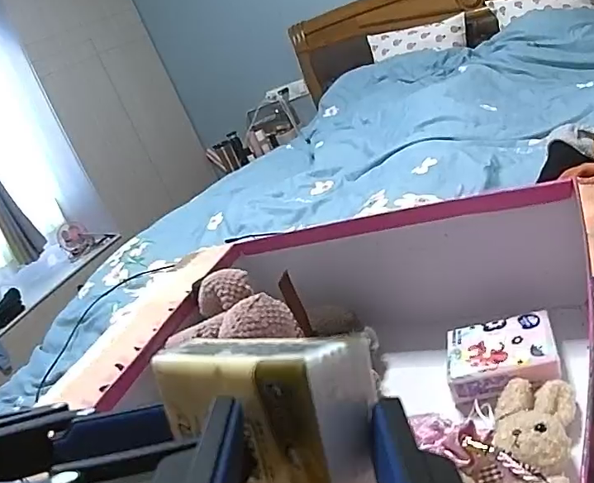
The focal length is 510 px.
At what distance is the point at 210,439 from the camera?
0.313 ft

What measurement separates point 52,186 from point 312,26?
158.9cm

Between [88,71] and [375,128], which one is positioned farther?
[88,71]

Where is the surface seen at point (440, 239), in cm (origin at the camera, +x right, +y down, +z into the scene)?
(10.1, -0.2, 35.0)

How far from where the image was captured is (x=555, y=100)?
119.5cm

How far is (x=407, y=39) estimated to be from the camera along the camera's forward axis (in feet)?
6.210

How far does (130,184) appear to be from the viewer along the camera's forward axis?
2.601 meters

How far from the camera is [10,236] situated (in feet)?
7.631

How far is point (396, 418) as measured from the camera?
10.3 centimetres

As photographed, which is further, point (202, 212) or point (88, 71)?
point (88, 71)

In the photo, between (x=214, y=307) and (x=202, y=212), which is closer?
(x=214, y=307)

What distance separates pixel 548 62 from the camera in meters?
1.348

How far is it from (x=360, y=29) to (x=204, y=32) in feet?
3.111

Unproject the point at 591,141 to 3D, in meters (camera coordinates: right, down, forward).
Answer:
(0.409, -0.149, 0.618)

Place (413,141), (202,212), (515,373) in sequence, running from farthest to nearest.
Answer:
(202,212)
(413,141)
(515,373)

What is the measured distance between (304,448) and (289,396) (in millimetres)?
13

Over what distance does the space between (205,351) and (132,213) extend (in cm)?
260.2

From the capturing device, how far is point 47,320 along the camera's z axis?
7.019ft

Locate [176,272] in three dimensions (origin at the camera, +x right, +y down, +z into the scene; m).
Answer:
(-0.187, 0.046, 0.775)

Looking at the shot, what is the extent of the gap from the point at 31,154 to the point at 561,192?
2.727m

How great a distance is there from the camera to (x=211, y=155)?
2.809 m

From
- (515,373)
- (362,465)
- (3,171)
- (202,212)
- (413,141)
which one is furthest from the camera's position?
(3,171)

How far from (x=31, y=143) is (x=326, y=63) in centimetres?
159.7
